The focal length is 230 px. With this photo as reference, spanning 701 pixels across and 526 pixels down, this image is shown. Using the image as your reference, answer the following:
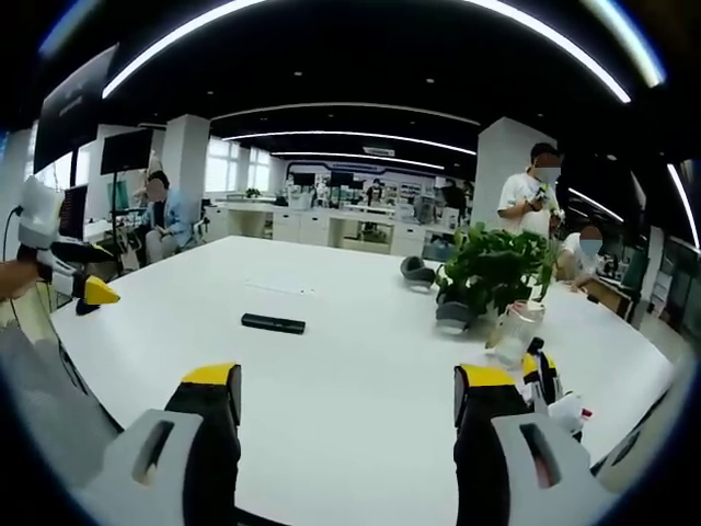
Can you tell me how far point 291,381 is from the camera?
0.34 m

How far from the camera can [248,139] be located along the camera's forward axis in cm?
426.2

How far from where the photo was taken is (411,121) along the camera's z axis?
3.23 meters

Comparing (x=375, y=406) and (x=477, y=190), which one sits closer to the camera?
(x=375, y=406)

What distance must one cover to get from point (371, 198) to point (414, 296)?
3.88 meters

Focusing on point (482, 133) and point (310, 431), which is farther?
point (482, 133)

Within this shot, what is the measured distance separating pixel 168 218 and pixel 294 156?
11.612 feet

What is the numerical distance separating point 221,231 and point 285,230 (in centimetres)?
99.7

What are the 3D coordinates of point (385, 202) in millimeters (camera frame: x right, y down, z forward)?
(697, -1191, 4336)

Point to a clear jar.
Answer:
(513,332)

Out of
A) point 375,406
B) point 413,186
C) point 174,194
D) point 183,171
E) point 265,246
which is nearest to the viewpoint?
point 375,406

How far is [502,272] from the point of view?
0.49 metres

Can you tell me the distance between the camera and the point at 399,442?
0.24 meters

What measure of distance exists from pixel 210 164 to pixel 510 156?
5.07 m

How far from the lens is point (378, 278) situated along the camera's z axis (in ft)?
2.79

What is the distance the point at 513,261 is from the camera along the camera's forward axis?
1.576ft

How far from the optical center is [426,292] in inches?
30.48

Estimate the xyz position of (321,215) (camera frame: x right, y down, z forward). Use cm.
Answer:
(-33.1, -58.5, 274.3)
